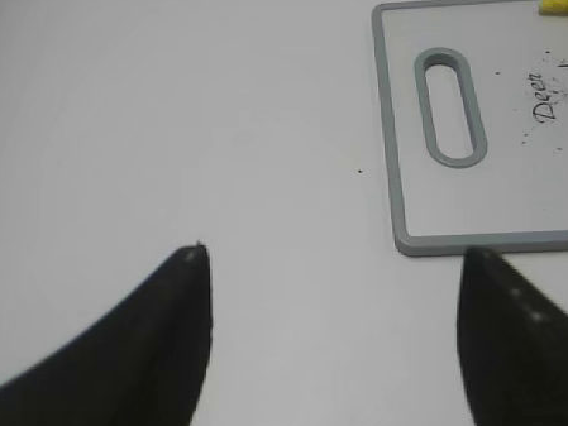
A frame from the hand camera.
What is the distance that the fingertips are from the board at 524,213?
29.1 centimeters.
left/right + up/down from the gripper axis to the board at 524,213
12.0 centimeters right, then 11.0 centimeters down.
